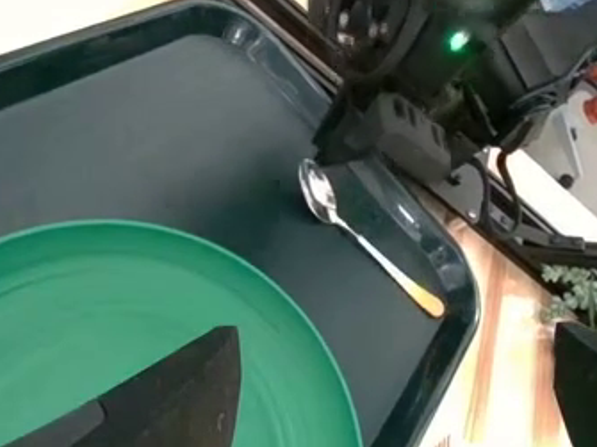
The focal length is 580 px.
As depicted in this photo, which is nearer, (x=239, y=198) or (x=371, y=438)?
(x=371, y=438)

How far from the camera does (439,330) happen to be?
473mm

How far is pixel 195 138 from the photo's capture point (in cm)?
43.4

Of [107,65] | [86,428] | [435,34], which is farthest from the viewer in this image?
[107,65]

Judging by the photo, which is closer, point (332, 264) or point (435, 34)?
point (435, 34)

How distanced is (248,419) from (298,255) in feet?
0.44

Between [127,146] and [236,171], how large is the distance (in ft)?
0.26

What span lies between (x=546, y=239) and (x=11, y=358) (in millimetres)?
493

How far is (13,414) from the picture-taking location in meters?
0.28

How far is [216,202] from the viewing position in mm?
416

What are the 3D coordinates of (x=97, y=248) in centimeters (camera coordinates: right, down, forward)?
(-10.7, 1.4, 31.8)

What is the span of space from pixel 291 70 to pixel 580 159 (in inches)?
106.81

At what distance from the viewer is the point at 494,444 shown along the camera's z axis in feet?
1.47

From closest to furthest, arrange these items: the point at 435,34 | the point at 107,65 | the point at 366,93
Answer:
1. the point at 435,34
2. the point at 366,93
3. the point at 107,65

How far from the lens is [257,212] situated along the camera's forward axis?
0.43 meters

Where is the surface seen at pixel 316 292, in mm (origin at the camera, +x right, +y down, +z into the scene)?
(14, 51, 424)

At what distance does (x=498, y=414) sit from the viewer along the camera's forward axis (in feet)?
1.53

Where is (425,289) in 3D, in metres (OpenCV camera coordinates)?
(0.110, 0.057, 0.491)

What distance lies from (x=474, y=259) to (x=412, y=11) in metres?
0.29

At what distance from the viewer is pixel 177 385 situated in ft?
0.26

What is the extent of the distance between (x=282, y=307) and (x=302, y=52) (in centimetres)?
28.1

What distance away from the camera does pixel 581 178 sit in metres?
2.72
